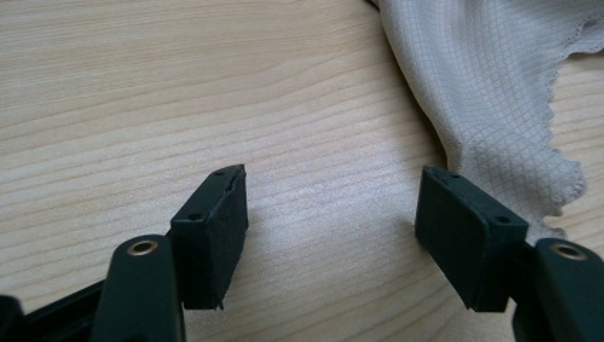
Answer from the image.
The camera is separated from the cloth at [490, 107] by 13.5 cm.
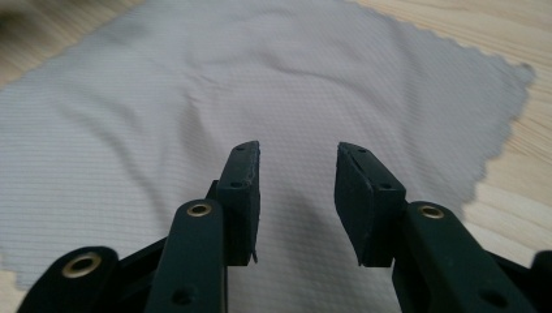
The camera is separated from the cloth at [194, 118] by 15.4 cm.
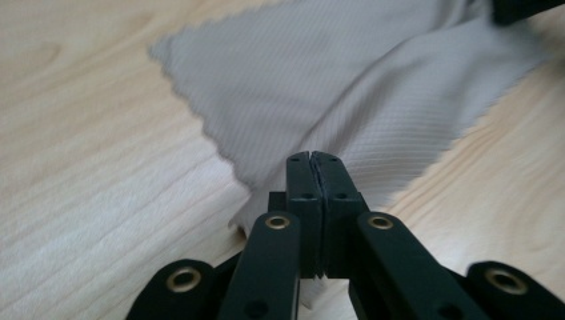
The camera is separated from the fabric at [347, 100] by 15.2 cm.
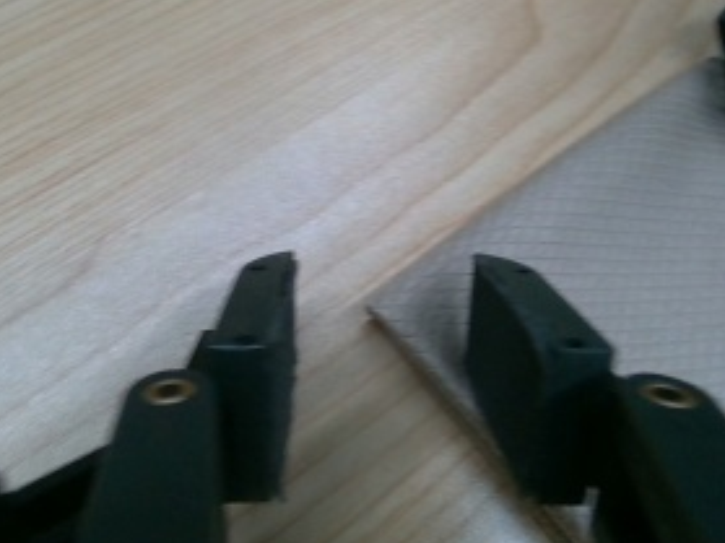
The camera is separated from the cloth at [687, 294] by 12.7 cm.
